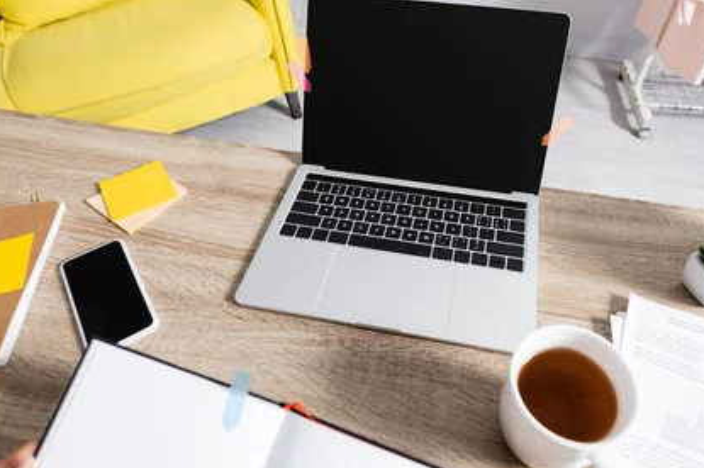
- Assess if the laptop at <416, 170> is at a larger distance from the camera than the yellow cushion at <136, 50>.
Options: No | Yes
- No
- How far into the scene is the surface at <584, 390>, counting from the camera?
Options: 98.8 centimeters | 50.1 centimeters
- 50.1 centimeters
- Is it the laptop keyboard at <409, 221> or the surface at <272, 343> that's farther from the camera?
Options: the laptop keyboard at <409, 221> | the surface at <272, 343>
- the laptop keyboard at <409, 221>
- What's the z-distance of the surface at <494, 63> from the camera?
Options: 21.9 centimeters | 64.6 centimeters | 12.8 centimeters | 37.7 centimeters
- 64.6 centimeters
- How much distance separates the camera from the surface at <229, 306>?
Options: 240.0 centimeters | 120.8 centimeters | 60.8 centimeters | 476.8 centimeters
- 60.8 centimeters
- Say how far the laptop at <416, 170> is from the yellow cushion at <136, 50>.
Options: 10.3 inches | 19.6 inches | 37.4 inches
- 37.4 inches
